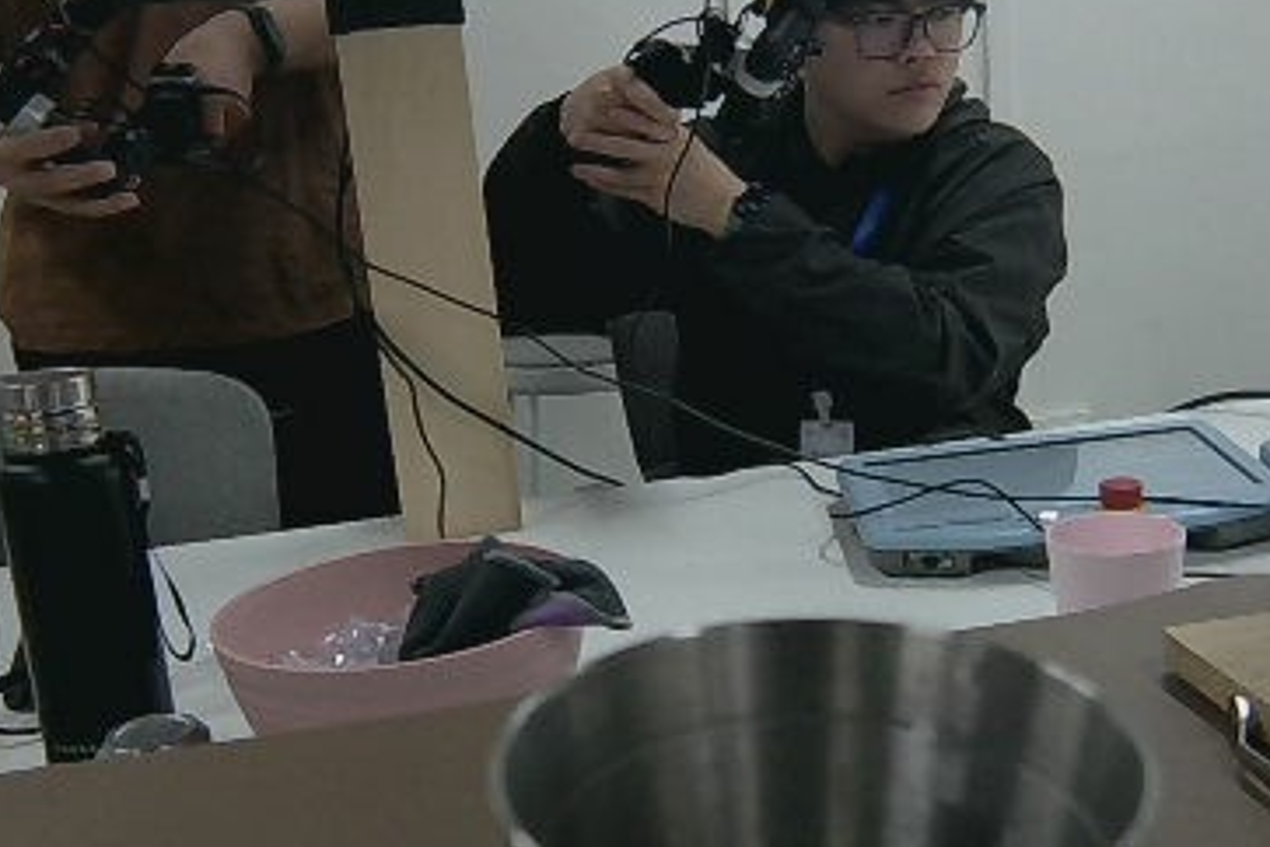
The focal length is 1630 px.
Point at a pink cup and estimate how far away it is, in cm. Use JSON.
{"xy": [1110, 551], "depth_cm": 92.9}
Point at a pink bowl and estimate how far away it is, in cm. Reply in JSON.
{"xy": [292, 610], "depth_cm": 90.1}
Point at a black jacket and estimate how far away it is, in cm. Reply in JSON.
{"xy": [890, 278], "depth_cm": 145.5}
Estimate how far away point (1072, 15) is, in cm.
273.4
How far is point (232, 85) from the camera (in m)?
1.498
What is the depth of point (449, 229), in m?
1.241
